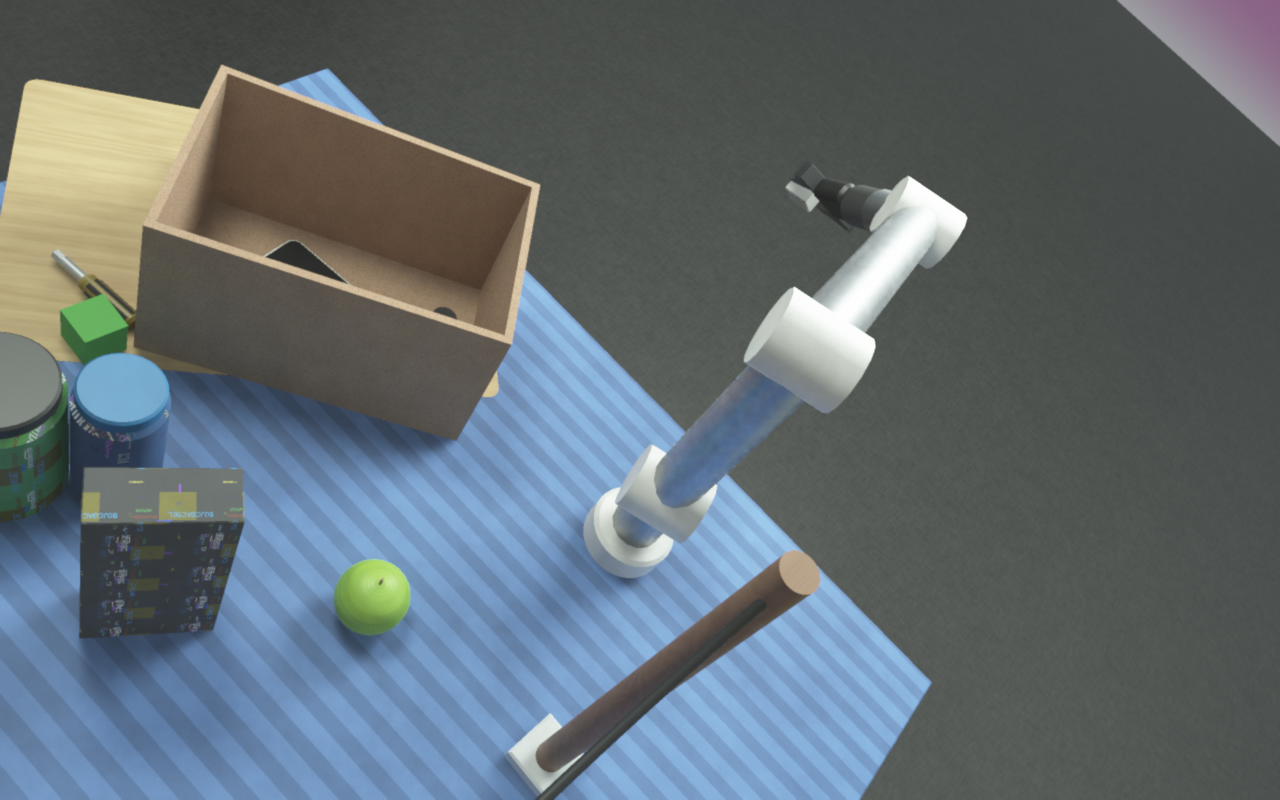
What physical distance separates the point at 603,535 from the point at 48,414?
0.476m

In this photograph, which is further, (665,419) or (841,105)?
(841,105)

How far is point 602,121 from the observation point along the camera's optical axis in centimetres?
260.3

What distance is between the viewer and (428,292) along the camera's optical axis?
1.091 m

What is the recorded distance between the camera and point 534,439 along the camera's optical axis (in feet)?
3.458

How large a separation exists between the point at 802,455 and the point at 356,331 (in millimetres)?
1538

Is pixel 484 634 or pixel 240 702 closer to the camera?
pixel 240 702

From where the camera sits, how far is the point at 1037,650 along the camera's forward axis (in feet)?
7.472

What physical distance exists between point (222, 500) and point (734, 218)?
6.824 ft

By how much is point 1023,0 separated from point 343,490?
397.2cm

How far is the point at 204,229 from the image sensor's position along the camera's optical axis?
1.016m

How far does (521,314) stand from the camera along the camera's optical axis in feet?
3.718

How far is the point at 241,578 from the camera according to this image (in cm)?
85.8

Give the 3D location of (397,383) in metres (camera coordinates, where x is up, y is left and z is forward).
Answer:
(0.015, 0.221, 0.943)

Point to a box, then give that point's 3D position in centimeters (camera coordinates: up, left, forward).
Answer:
(156, 548), at (-9.8, 31.7, 68.0)

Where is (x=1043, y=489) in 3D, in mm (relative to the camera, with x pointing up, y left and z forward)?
(-222, -1003, 2572)

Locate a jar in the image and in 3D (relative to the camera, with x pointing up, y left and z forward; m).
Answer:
(118, 415), at (-0.011, 0.372, 0.738)

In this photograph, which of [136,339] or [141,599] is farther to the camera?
[136,339]

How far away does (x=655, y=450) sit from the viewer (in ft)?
3.093
